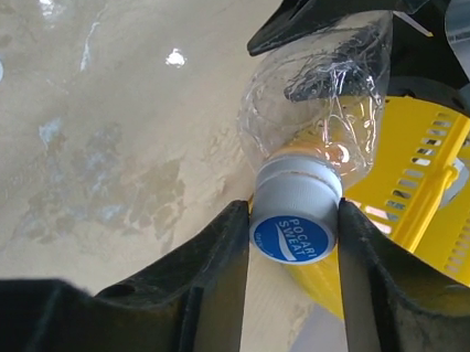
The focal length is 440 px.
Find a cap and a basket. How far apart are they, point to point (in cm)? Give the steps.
Cap: pixel (299, 187), depth ≈ 14.2 cm
Basket: pixel (426, 135), depth ≈ 51.9 cm
Difference across the image ≈ 15.8 cm
Depth difference = 51.9 − 14.2 = 37.7 cm
Straight-line distance = √(difference across the image² + depth difference²) = √(15.8² + 37.7²) = 40.9 cm
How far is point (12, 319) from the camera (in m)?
0.033
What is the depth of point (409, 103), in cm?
57.3
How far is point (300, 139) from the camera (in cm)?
15.9
